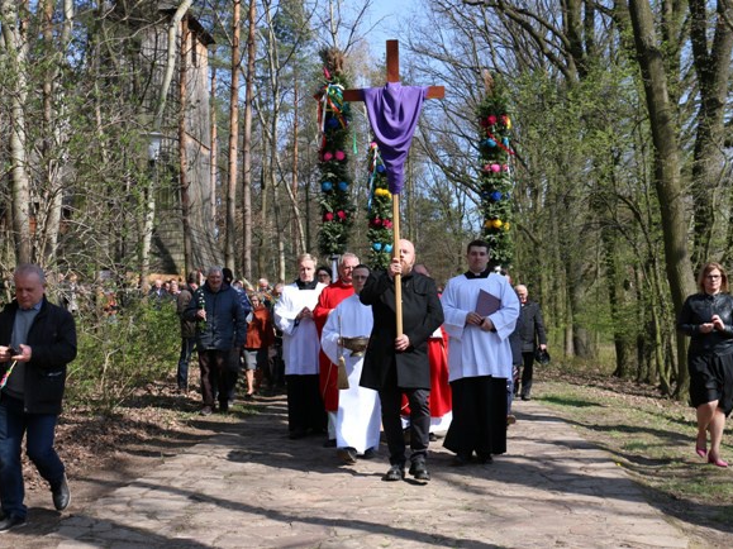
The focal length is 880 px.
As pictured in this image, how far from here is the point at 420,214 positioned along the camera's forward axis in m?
48.9

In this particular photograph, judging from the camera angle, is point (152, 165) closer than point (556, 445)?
No

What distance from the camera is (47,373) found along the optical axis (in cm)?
618

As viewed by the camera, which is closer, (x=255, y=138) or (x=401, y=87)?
(x=401, y=87)

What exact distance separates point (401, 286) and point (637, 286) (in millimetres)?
12133

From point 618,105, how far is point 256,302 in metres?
7.50

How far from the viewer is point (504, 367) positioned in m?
8.42

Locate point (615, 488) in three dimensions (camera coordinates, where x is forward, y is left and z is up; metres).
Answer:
(7.22, -2.05, -1.76)

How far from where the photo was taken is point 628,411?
13.3 metres

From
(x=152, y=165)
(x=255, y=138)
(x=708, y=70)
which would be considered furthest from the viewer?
(x=255, y=138)

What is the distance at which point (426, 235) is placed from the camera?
49.7 metres

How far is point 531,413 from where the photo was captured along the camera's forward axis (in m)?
12.6

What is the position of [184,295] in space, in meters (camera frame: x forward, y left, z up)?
(14.73, 3.05, -0.35)

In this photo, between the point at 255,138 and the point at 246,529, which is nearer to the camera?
the point at 246,529

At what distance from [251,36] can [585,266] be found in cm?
1098

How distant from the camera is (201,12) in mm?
23407

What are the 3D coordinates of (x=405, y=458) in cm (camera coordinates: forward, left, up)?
(791, -35, -166)

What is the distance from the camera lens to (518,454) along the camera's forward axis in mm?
8940

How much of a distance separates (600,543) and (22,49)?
7.82m

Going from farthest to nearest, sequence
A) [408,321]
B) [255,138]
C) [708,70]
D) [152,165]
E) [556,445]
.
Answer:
[255,138] > [708,70] > [152,165] > [556,445] > [408,321]

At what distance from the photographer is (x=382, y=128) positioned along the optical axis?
28.1 feet

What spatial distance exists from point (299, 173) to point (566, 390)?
28.0m

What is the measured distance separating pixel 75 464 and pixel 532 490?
435cm
